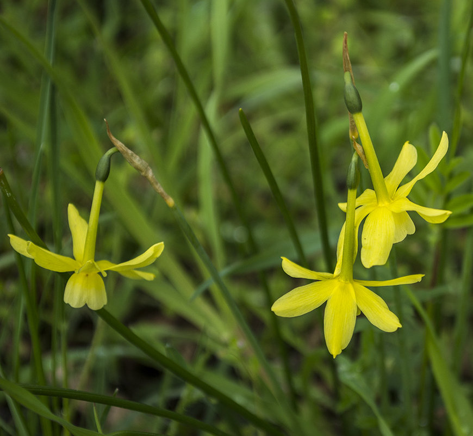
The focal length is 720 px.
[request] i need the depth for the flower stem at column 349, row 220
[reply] roughly 12.4 cm
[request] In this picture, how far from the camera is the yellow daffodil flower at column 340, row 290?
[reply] roughly 12.7 cm
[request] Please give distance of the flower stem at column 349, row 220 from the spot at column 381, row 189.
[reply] roughly 0.9 cm
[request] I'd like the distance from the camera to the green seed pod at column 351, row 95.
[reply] roughly 12.5 cm
